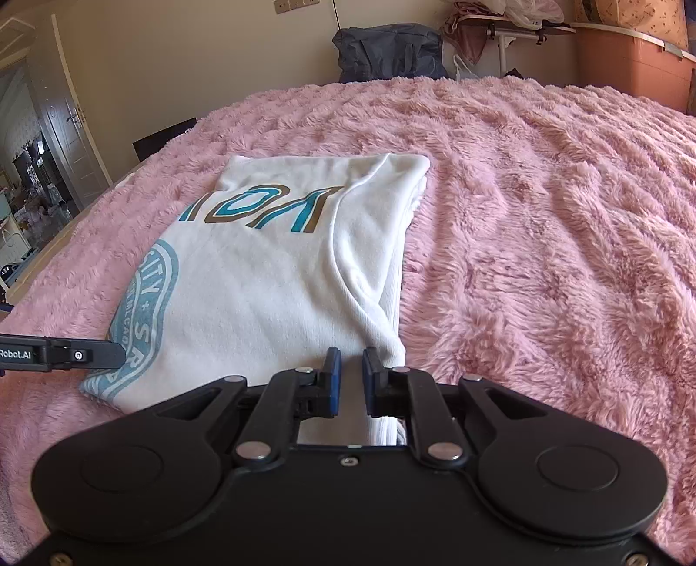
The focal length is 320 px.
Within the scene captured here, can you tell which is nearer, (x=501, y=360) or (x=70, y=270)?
(x=501, y=360)

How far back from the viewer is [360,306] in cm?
17.3

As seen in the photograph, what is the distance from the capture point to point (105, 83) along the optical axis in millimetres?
1637

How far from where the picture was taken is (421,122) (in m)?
0.427

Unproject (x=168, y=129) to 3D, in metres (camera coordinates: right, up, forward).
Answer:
(-1.247, 1.024, 1.811)

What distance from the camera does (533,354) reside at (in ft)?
0.510

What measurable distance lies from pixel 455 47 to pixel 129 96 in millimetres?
2242

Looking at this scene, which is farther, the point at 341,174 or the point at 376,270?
the point at 341,174

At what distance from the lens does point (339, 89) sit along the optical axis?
0.789 metres

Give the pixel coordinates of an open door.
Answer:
[73,122]

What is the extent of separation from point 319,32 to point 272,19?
0.979 feet

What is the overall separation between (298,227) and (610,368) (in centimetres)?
22.6

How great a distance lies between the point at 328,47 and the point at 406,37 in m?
0.494

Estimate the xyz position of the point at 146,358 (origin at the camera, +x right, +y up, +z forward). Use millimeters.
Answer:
(-141, -55, 188)

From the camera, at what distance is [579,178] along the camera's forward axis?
259mm

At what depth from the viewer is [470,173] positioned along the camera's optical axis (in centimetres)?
29.0

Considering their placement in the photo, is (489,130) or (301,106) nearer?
(489,130)

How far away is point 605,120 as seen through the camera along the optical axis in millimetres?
393

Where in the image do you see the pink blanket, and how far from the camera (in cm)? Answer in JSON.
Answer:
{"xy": [543, 217], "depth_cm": 24.2}

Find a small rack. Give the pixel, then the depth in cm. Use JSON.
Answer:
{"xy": [500, 26], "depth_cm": 99.1}

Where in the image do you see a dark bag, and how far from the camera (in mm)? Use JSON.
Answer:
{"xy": [386, 52], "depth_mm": 1229}
